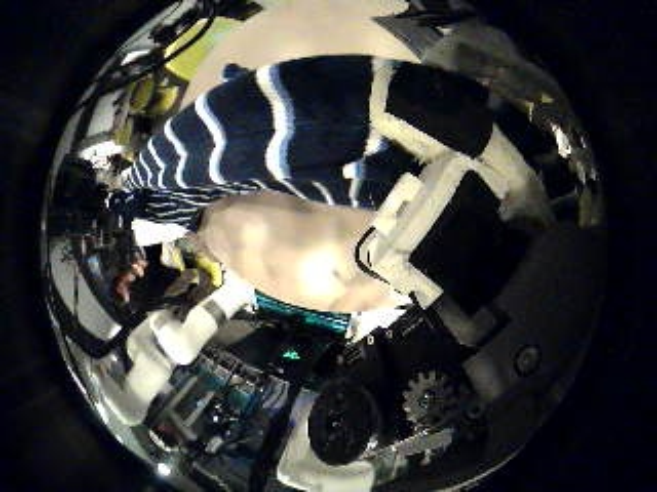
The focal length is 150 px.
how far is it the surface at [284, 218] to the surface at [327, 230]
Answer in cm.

8.8 cm

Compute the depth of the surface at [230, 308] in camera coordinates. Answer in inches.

15.9 in

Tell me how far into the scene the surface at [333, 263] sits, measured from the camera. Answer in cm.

29.4 cm

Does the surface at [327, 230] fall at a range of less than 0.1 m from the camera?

no

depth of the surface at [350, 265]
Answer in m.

0.286 m

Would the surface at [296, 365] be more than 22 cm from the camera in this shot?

yes

